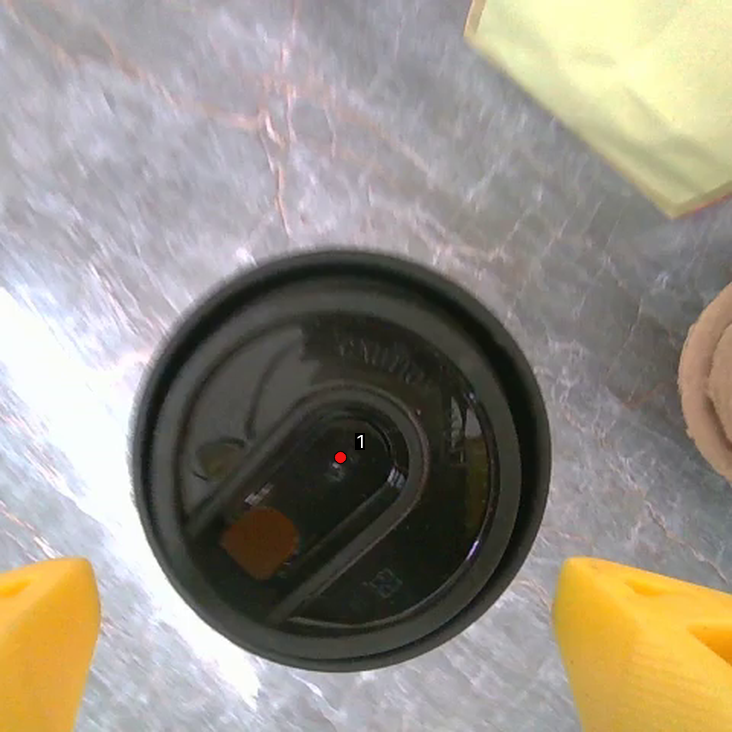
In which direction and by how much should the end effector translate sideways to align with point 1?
0.3cm to the right
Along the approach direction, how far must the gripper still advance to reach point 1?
about 2.7cm
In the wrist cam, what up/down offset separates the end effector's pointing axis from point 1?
0.5cm up
